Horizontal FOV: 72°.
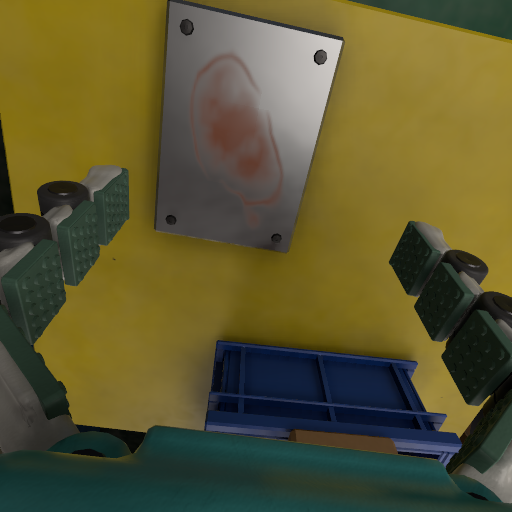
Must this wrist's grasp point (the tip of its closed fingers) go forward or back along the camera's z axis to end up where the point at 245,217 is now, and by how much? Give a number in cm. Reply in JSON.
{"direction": "forward", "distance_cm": 9.7}

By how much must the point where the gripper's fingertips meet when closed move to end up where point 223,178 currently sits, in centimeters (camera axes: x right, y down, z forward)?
(-2.7, -3.5, 8.3)

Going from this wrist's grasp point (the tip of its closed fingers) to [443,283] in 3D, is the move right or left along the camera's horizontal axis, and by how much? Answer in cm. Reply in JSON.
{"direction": "right", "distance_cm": 5.9}

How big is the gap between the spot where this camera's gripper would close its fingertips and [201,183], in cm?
10.0

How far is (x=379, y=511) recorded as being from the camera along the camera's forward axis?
0.04 metres

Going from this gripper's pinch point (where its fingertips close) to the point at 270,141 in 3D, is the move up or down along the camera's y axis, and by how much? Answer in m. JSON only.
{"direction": "up", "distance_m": 0.056}

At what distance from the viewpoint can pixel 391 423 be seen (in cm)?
27.6

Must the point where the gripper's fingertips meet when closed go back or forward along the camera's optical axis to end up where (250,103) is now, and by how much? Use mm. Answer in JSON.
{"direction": "forward", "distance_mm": 62}

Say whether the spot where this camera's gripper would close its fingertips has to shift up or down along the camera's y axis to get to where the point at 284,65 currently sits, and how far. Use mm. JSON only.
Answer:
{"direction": "up", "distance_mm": 93}

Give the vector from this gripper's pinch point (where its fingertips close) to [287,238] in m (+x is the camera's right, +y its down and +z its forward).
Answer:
(0.018, 0.003, 0.105)

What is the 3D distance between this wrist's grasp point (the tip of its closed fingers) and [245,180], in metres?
0.09

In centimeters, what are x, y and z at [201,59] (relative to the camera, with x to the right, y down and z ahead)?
(-3.1, -11.2, 19.9)

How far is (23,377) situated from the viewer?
6.1 centimetres

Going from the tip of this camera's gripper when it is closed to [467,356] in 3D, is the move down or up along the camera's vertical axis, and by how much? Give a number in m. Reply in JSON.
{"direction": "down", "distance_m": 0.046}

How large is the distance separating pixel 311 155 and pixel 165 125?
9.4 cm

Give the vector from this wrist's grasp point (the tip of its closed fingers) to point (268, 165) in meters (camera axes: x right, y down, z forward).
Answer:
(0.003, -0.043, 0.079)

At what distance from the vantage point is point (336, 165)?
0.25 m

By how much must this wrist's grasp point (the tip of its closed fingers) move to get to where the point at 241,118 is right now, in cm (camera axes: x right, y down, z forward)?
(-1.4, -6.8, 6.6)

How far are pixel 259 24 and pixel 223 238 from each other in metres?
0.13

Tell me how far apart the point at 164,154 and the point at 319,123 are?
0.10 m
